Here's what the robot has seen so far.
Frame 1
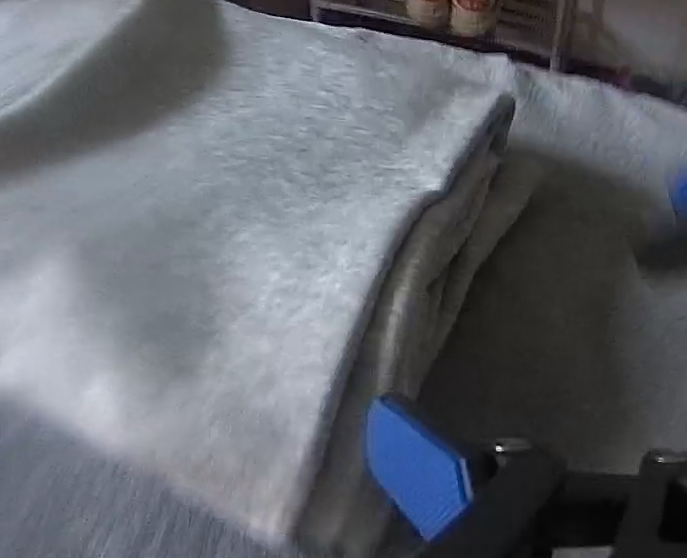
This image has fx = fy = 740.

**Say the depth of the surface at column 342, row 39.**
1.4 feet

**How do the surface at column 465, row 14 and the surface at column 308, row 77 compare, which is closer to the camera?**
The surface at column 308, row 77

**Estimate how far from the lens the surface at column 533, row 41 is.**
4.1 feet

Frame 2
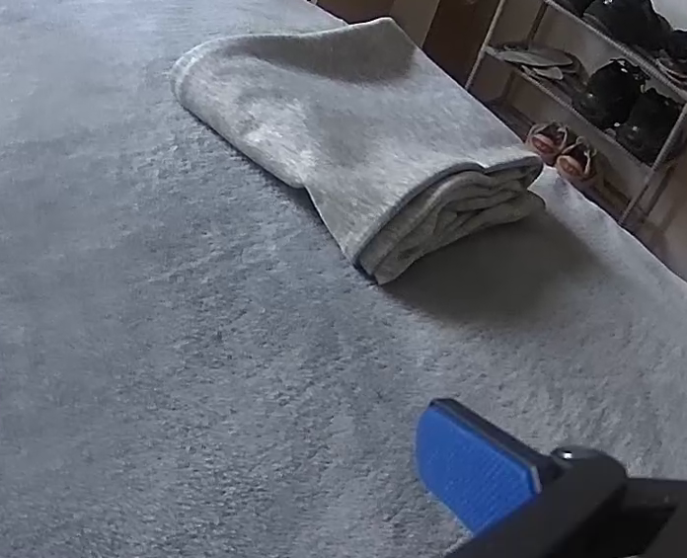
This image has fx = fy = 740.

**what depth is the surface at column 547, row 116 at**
5.4 feet

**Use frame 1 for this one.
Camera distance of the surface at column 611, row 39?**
4.3 feet

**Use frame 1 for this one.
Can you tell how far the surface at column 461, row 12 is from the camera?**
4.0 feet

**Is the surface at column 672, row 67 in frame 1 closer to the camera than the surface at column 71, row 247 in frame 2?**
No

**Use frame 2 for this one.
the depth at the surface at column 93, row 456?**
1.2 feet

